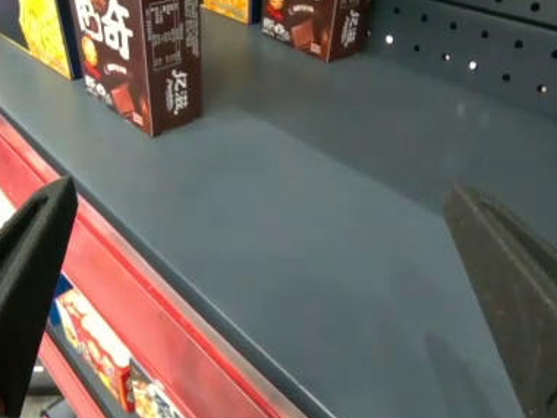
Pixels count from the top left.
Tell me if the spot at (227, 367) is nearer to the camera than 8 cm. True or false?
False

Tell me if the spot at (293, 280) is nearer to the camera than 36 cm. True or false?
True

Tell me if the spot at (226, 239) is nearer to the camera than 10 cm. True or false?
False

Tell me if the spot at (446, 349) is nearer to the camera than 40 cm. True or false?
True

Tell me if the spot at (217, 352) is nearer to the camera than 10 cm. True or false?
False

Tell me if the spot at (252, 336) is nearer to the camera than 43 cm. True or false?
True

